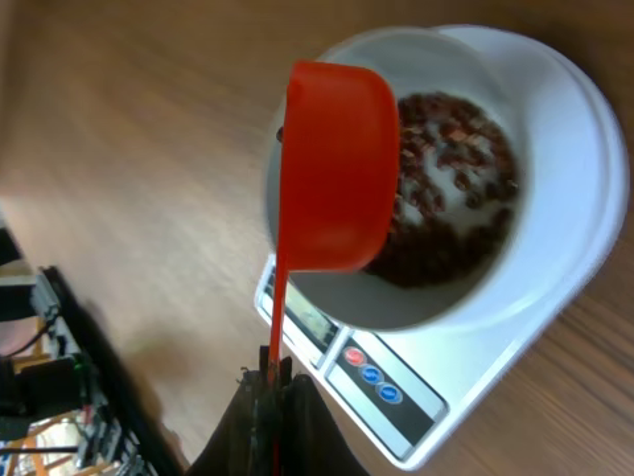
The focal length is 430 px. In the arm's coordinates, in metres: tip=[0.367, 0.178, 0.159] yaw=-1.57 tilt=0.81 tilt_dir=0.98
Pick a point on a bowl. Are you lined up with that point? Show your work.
Bowl: pixel (425, 64)
Going straight down, the gripper lands at: (434, 331)
Offset right in the image ~ -0.011 m
Offset up in the image ~ 0.105 m
Image right, in the arm's axes = (cos(yaw), sin(yaw)) = (cos(-1.57), sin(-1.57)) = (0.001, -1.000)
Image up, in the arm's axes = (-sin(yaw), cos(yaw)) = (1.000, 0.001)
Move = offset right * image right + offset up * image up = -0.011 * (0.001, -1.000) + 0.105 * (1.000, 0.001) = (0.105, 0.011) m
Target = tip + move = (0.367, 0.178) + (0.105, 0.011) = (0.472, 0.189) m
Length of the move = sqrt(0.105**2 + 0.011**2) = 0.106 m
Lined up (within 0.02 m)? 0.106 >= 0.02, so no
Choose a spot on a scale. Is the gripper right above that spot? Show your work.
Scale: pixel (408, 378)
Going straight down, the gripper lands at: (434, 331)
Offset right in the image ~ -0.041 m
Offset up in the image ~ -0.044 m
Image right, in the arm's axes = (cos(yaw), sin(yaw)) = (cos(-1.57), sin(-1.57)) = (0.001, -1.000)
Image up, in the arm's axes = (-sin(yaw), cos(yaw)) = (1.000, 0.001)
Move = offset right * image right + offset up * image up = -0.041 * (0.001, -1.000) + (-0.044) * (1.000, 0.001) = (-0.044, 0.041) m
Target = tip + move = (0.367, 0.178) + (-0.044, 0.041) = (0.323, 0.219) m
Length of the move = sqrt((-0.044)**2 + 0.041**2) = 0.060 m
Lined up (within 0.02 m)? 0.060 >= 0.02, so no
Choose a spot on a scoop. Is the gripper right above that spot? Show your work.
Scoop: pixel (340, 119)
Going straight down, the gripper lands at: (434, 331)
Offset right in the image ~ 0.005 m, ignoring height (the point only appears left of the landing spot because of the viewpoint)
Offset up in the image ~ 0.063 m
Image right, in the arm's axes = (cos(yaw), sin(yaw)) = (cos(-1.57), sin(-1.57)) = (0.001, -1.000)
Image up, in the arm's axes = (-sin(yaw), cos(yaw)) = (1.000, 0.001)
Move = offset right * image right + offset up * image up = 0.005 * (0.001, -1.000) + 0.063 * (1.000, 0.001) = (0.063, -0.005) m
Target = tip + move = (0.367, 0.178) + (0.063, -0.005) = (0.430, 0.173) m
Length of the move = sqrt(0.063**2 + (-0.005)**2) = 0.063 m
Lined up (within 0.02 m)? 0.063 >= 0.02, so no
